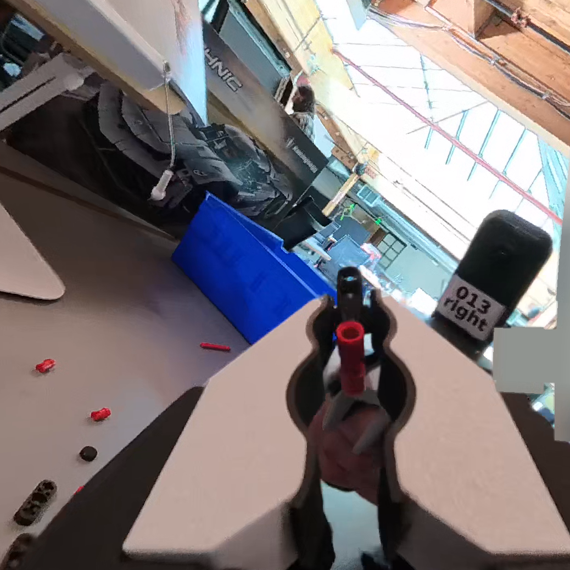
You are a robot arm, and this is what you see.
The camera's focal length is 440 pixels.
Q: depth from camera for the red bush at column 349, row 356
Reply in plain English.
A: Seen from the camera, the red bush at column 349, row 356 lies at a depth of 0.129 metres.
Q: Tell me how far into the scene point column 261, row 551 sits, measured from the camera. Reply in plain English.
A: The distance between the lens and point column 261, row 551 is 0.063 metres.
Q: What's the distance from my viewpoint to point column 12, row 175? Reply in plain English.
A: Point column 12, row 175 lies at roughly 0.514 metres from the camera.
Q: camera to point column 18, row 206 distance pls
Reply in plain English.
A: Seen from the camera, point column 18, row 206 lies at a depth of 0.457 metres.
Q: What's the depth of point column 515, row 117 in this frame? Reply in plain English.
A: Seen from the camera, point column 515, row 117 lies at a depth of 4.189 metres.
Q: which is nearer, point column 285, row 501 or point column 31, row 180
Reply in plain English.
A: Measured from the camera, the closer of point column 285, row 501 and point column 31, row 180 is point column 285, row 501.
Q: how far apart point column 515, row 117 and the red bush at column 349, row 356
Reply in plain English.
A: The distance from point column 515, row 117 to the red bush at column 349, row 356 is 4.886 metres.
